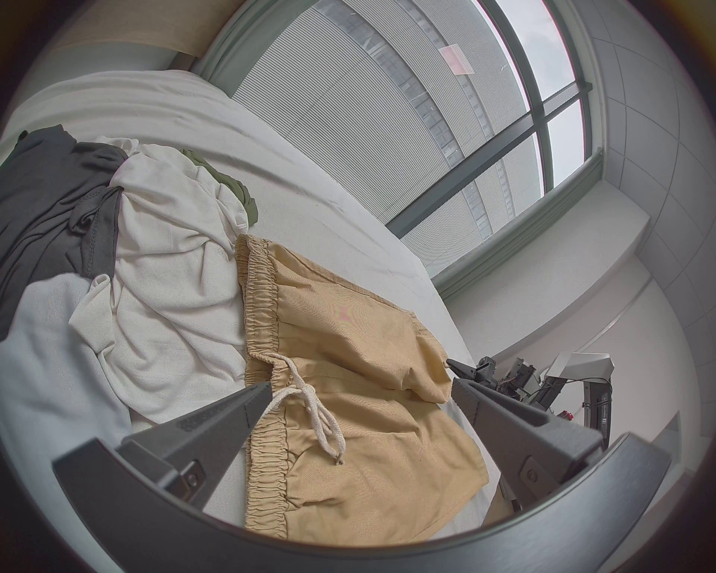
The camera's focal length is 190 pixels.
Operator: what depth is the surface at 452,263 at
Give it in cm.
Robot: Close to 164.6 cm.
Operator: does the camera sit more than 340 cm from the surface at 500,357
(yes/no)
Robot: no
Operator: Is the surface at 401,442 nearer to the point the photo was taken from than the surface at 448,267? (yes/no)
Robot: yes
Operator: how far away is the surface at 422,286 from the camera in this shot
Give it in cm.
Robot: That's 98.6 cm.
